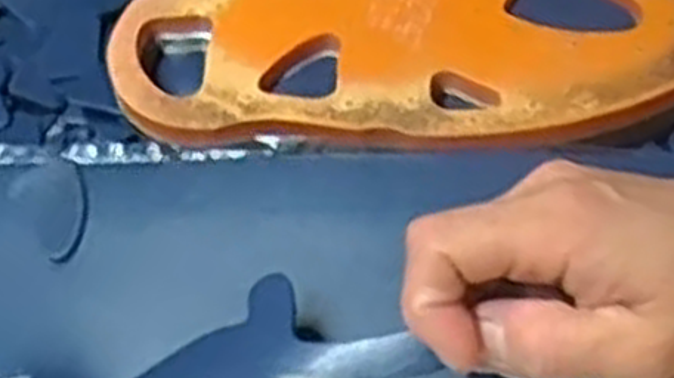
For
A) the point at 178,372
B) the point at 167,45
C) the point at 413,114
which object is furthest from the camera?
the point at 167,45

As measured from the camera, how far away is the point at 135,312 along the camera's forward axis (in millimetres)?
379

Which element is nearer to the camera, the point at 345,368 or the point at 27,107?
the point at 345,368

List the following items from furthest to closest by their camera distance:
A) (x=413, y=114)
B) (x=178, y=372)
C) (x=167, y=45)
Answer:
(x=167, y=45) → (x=413, y=114) → (x=178, y=372)

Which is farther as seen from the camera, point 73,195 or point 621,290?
point 73,195

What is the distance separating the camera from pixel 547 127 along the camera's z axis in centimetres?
39.1

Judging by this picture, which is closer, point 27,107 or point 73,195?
point 73,195

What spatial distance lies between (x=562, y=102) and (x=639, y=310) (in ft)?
0.375

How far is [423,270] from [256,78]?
141 millimetres

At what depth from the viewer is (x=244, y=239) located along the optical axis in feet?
1.289

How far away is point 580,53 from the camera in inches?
16.21

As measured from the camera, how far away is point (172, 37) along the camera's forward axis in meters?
0.456

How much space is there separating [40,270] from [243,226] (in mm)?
67

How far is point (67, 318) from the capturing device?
37.9 centimetres

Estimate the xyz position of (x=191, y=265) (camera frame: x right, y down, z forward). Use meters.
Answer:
(-0.047, 0.025, 0.390)

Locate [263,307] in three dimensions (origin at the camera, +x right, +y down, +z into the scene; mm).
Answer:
(-21, 35, 348)

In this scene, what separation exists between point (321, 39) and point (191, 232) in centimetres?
8.8

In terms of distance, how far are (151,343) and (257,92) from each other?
0.097 metres

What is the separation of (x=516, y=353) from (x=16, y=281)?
17.3cm

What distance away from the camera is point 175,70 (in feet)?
1.501

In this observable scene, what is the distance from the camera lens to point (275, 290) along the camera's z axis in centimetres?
35.2

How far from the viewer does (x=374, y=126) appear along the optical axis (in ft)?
1.315

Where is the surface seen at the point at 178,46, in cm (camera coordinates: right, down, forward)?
(-6.1, -5.5, 45.8)
